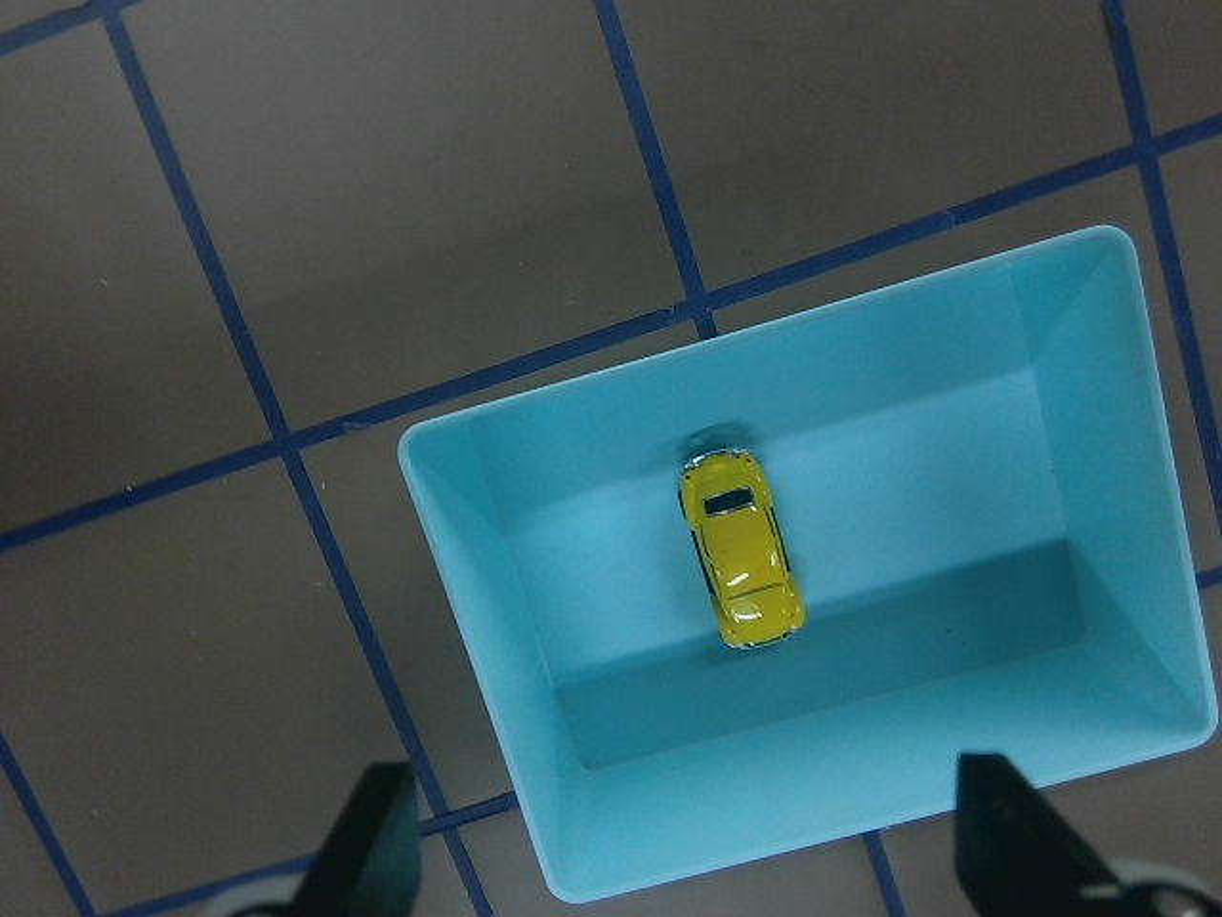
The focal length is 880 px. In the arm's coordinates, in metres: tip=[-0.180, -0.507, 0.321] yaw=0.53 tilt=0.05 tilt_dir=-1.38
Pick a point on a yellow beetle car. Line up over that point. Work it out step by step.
Yellow beetle car: at (722, 488)
Going straight down, the gripper lands at: (649, 478)
Offset right in the image ~ 0.037 m
Offset up in the image ~ 0.000 m
Image right, in the arm's axes = (cos(yaw), sin(yaw)) = (cos(0.53), sin(0.53)) = (0.863, 0.506)
Image up, in the arm's axes = (-sin(yaw), cos(yaw)) = (-0.506, 0.863)
Move = offset right * image right + offset up * image up = 0.037 * (0.863, 0.506) + 0.000 * (-0.506, 0.863) = (0.032, 0.019) m
Target = tip + move = (-0.180, -0.507) + (0.032, 0.019) = (-0.148, -0.488) m
Length of the move = sqrt(0.032**2 + 0.019**2) = 0.037 m
Lined up to begin with (within 0.02 m)? 0.037 >= 0.02, so no
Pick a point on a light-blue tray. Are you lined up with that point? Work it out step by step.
Light-blue tray: at (957, 428)
Going straight down, the gripper lands at: (649, 478)
Offset right in the image ~ 0.166 m
Offset up in the image ~ 0.026 m
Image right, in the arm's axes = (cos(yaw), sin(yaw)) = (cos(0.53), sin(0.53)) = (0.863, 0.506)
Image up, in the arm's axes = (-sin(yaw), cos(yaw)) = (-0.506, 0.863)
Move = offset right * image right + offset up * image up = 0.166 * (0.863, 0.506) + 0.026 * (-0.506, 0.863) = (0.130, 0.106) m
Target = tip + move = (-0.180, -0.507) + (0.130, 0.106) = (-0.050, -0.401) m
Length of the move = sqrt(0.130**2 + 0.106**2) = 0.168 m
Lined up (within 0.02 m)? 0.168 >= 0.02, so no
